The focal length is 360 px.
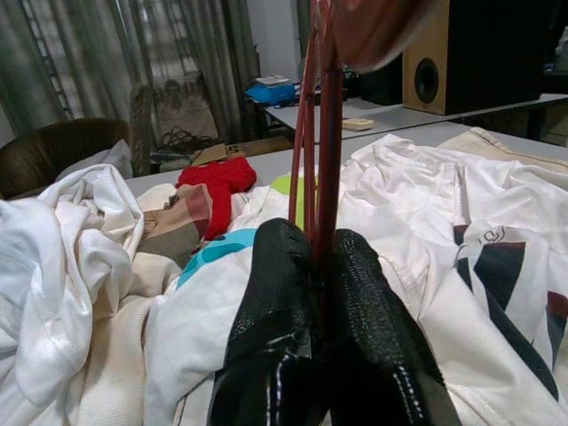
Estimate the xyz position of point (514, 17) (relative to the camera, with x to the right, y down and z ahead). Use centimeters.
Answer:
(50.8, -44.8, 81.7)

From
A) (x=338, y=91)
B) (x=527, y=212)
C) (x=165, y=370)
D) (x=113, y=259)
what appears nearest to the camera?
(x=338, y=91)

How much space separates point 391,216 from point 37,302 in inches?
10.75

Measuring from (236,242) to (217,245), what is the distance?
12 mm

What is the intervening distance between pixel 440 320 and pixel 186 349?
0.128m

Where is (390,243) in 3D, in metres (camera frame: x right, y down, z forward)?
(0.064, 0.019, 0.229)

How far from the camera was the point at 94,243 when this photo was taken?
207 millimetres

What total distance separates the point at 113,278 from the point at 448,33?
878 millimetres

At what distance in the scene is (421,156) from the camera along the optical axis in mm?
439

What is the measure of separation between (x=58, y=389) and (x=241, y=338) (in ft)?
0.533

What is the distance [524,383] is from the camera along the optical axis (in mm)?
158

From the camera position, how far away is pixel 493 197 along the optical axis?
13.33 inches

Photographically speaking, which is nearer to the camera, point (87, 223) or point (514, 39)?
point (87, 223)

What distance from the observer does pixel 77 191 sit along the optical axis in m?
0.274

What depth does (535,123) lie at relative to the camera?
0.951m

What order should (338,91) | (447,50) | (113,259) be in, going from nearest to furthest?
(338,91) < (113,259) < (447,50)

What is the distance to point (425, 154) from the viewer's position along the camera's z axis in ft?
1.498

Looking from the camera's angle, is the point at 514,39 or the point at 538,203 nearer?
the point at 538,203

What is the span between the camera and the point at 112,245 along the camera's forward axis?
0.215 metres

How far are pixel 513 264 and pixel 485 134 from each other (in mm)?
430

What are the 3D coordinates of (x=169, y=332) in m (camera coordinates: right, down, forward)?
(-0.061, 0.059, 0.179)

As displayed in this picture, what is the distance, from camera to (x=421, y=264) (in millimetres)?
213

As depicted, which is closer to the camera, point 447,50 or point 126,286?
point 126,286
